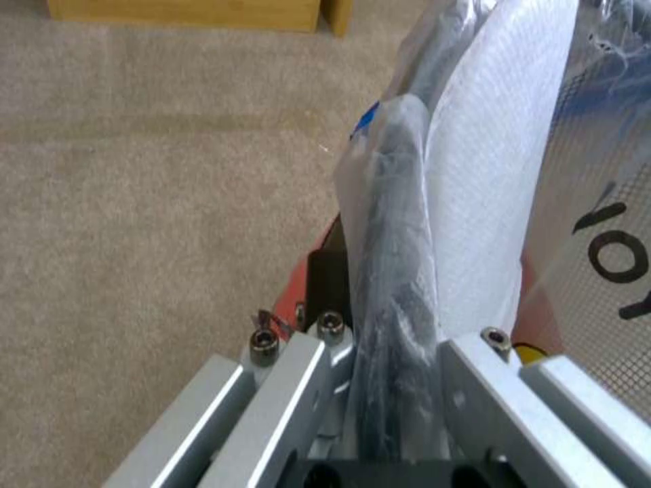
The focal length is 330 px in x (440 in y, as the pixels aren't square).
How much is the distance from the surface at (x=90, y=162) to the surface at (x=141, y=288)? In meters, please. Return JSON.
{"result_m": 0.203}

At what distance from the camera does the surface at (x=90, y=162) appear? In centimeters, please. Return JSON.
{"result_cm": 52.6}

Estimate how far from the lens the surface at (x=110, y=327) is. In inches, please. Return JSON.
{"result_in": 16.5}

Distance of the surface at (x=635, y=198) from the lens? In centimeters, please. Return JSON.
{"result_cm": 16.5}

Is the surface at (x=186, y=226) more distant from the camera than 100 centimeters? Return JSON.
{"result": false}

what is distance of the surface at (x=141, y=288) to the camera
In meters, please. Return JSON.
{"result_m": 0.453}

